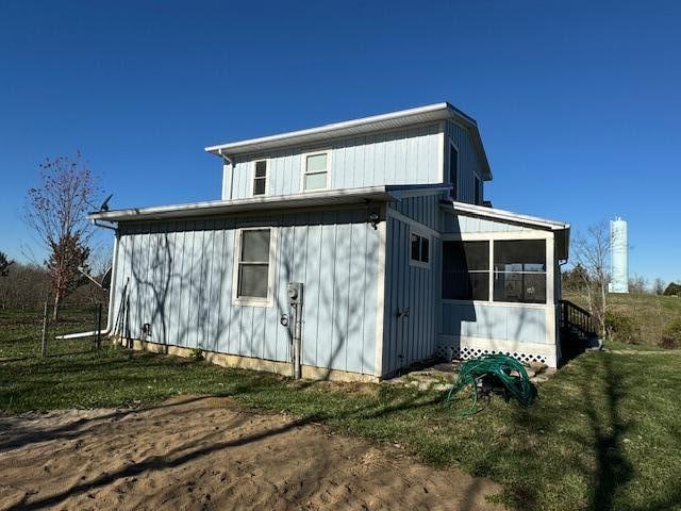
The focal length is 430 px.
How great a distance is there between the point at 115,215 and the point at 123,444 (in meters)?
6.98

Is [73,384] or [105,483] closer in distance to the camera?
[105,483]

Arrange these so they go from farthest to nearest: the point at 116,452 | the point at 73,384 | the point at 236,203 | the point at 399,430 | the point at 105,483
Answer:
the point at 236,203
the point at 73,384
the point at 399,430
the point at 116,452
the point at 105,483

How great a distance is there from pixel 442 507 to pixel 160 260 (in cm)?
813

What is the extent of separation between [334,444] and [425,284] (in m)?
4.80

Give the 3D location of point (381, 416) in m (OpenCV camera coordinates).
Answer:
(0.50, 1.98, 5.24)

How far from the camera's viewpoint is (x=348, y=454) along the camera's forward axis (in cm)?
408

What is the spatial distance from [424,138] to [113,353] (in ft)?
28.4

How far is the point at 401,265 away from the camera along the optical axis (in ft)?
24.4

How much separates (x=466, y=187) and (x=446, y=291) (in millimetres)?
4084

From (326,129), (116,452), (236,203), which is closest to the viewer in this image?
(116,452)

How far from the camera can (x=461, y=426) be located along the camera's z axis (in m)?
4.97

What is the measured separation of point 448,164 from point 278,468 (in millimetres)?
8614

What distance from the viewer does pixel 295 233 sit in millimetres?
7617

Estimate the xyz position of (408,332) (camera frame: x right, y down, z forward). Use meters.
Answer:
(1.22, 1.39, 7.69)

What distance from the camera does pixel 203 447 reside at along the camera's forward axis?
4.06m

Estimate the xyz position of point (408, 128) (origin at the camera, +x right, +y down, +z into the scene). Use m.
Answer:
(1.72, -3.24, 10.85)

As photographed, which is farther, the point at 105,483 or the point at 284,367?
the point at 284,367

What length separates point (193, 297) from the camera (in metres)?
8.84

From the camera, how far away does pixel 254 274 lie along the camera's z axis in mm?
8125

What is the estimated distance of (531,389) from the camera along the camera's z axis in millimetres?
6254

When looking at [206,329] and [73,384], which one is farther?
[206,329]

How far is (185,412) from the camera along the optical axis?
5.25 meters
